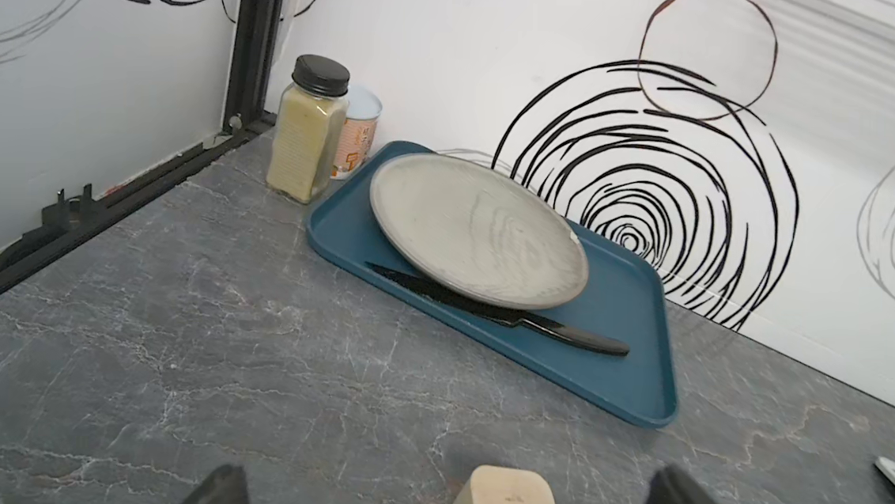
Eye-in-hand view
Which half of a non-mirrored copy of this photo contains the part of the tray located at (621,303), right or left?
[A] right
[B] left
A

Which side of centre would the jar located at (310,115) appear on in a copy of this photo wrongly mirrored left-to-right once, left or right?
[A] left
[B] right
B

